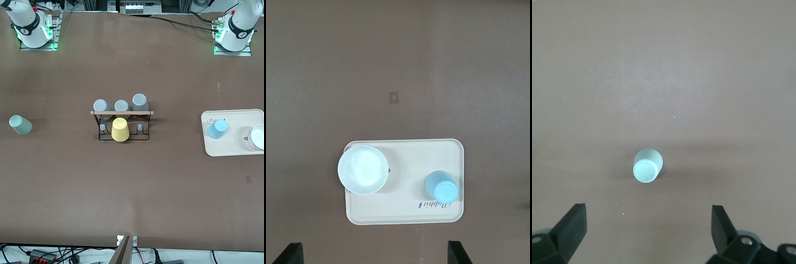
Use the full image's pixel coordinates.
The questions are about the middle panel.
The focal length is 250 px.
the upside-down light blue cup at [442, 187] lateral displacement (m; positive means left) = -0.119
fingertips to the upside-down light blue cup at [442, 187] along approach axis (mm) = 366
